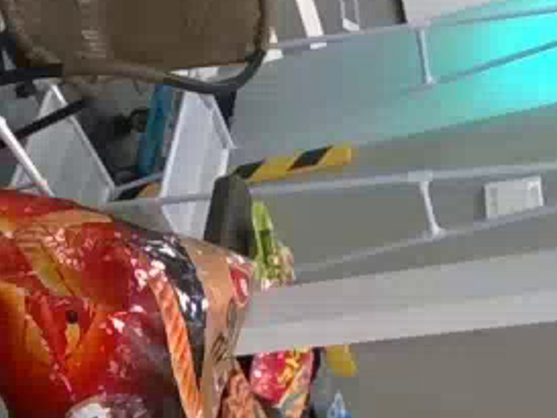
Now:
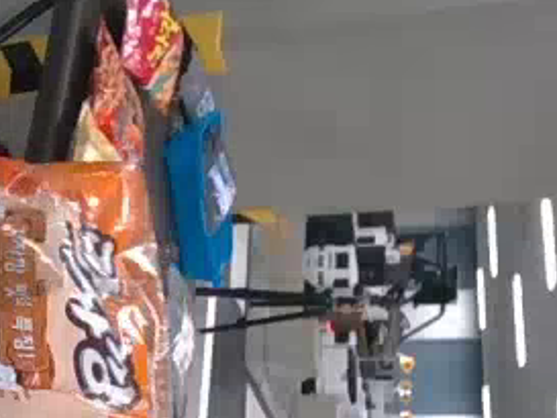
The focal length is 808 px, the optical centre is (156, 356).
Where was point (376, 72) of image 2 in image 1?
[516, 368]
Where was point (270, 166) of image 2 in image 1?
out of view
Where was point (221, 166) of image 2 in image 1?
out of view
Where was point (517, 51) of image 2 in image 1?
out of view
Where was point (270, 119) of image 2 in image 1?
[403, 414]
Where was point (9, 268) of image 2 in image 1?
moved
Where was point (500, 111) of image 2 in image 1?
out of view
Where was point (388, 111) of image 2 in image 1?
[532, 405]
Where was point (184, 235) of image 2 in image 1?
out of view
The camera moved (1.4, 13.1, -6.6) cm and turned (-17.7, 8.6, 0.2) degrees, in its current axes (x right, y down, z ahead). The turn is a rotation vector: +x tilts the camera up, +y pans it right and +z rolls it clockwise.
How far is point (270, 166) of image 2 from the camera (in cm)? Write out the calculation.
In image 1: out of view, so can't triangulate
Depth ≈ 217.6 cm
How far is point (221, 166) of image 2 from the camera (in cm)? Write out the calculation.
In image 1: out of view, so can't triangulate
Depth ≈ 164.5 cm
